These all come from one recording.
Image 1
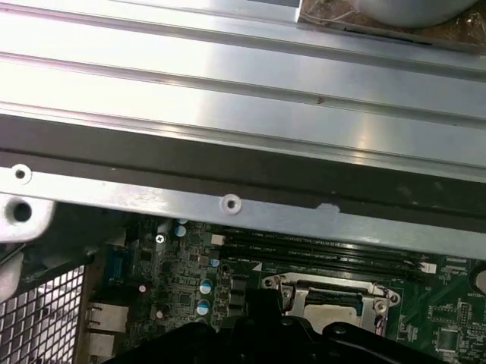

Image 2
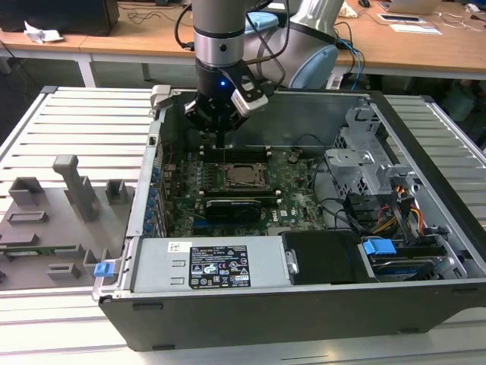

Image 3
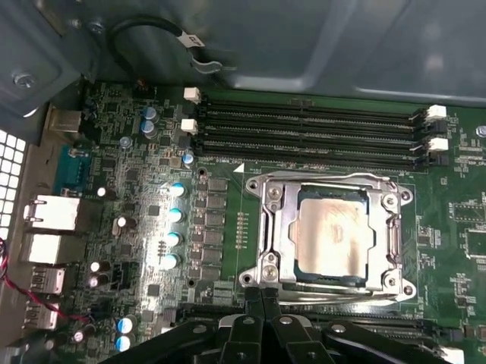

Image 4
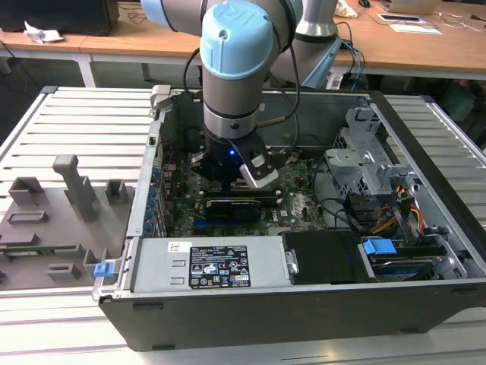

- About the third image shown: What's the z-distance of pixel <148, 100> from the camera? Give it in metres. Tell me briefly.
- Approximately 0.195 m.
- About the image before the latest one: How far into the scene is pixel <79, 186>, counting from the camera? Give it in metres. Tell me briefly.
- 0.180 m, roughly.
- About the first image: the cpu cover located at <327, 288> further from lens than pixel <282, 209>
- Yes.
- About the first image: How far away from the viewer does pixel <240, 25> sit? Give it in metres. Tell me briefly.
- Somewhere near 0.246 m.
